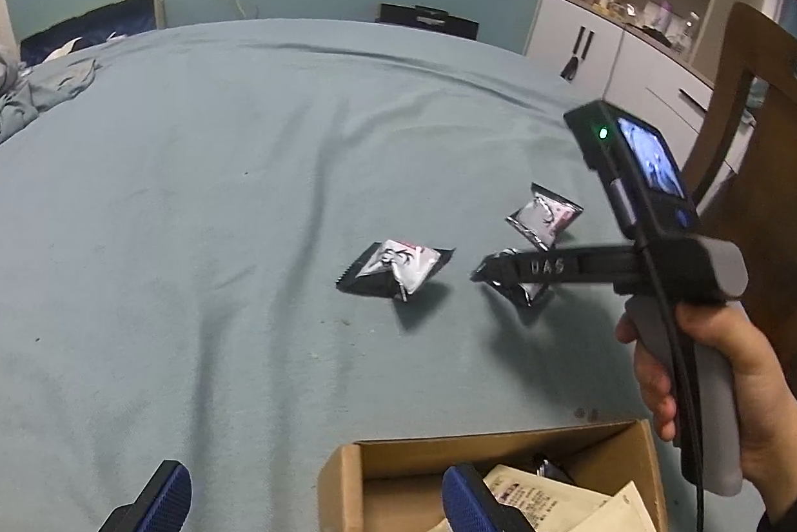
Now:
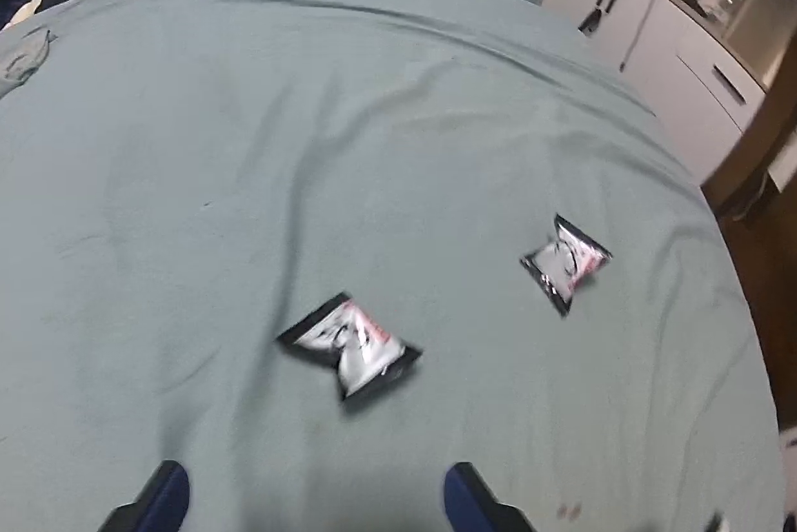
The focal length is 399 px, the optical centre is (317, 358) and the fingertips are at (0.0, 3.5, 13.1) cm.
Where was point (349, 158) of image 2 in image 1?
[358, 152]
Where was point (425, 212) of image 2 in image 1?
[422, 186]
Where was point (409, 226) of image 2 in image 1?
[410, 194]
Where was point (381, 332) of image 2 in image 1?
[415, 248]
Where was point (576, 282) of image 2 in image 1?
[555, 228]
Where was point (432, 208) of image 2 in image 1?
[428, 184]
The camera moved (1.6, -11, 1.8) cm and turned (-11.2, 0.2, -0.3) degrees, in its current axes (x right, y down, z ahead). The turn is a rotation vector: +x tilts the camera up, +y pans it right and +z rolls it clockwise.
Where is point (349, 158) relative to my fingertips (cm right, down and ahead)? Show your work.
Same point in image 1: (358, 152)
Lens distortion: too large to triangulate
Depth ≈ 29.2 cm
Right of the camera ≈ 2.6 cm
Down from the camera ≈ -16.1 cm
From the fingertips = (right, down, depth) - fingertips = (2.6, -16.1, 29.2) - (0.0, 3.5, 13.1) = (2.6, -19.6, 16.1) cm
Between the fingers? no
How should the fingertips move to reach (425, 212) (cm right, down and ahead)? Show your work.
Same point in image 1: (422, 186)
Lens distortion: too large to triangulate
Depth ≈ 28.1 cm
Right of the camera ≈ 8.2 cm
Down from the camera ≈ -11.1 cm
From the fingertips = (right, down, depth) - fingertips = (8.2, -11.1, 28.1) - (0.0, 3.5, 13.1) = (8.2, -14.6, 15.0) cm
Between the fingers? no
